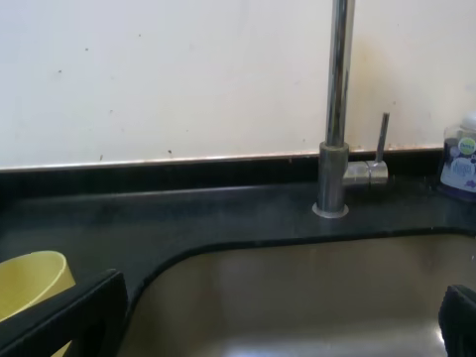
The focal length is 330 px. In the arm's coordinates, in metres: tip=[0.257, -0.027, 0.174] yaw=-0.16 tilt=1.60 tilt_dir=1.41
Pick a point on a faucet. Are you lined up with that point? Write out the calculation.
Faucet: at (339, 109)
Going straight down, the gripper lands: below the picture
Error right in the picture ≈ 0.058 m
Error up in the picture ≈ 0.287 m
Picture right, in the arm's axes = (cos(yaw), sin(yaw)) = (cos(-0.16), sin(-0.16)) = (0.987, -0.159)
Picture up, in the arm's axes = (-sin(yaw), cos(yaw)) = (0.159, 0.987)
Move = error right × picture right + error up × picture up = 0.058 × (0.987, -0.159) + 0.287 × (0.159, 0.987) = (0.103, 0.274) m
New position = tip + move = (0.257, -0.027) + (0.103, 0.274) = (0.360, 0.247) m
Length of the move = √(0.103² + 0.274²) = 0.293 m
Lined up (within 0.02 m)? 0.293 ≥ 0.02, so no
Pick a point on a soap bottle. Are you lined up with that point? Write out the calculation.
Soap bottle: at (473, 158)
Going straight down, the gripper lands: below the picture
Error right in the picture ≈ 0.237 m
Error up in the picture ≈ 0.319 m
Picture right, in the arm's axes = (cos(yaw), sin(yaw)) = (cos(-0.16), sin(-0.16)) = (0.987, -0.159)
Picture up, in the arm's axes = (-sin(yaw), cos(yaw)) = (0.159, 0.987)
Move = error right × picture right + error up × picture up = 0.237 × (0.987, -0.159) + 0.319 × (0.159, 0.987) = (0.285, 0.277) m
New position = tip + move = (0.257, -0.027) + (0.285, 0.277) = (0.542, 0.250) m
Length of the move = √(0.285² + 0.277²) = 0.397 m
Lined up (within 0.02 m)? 0.397 ≥ 0.02, so no
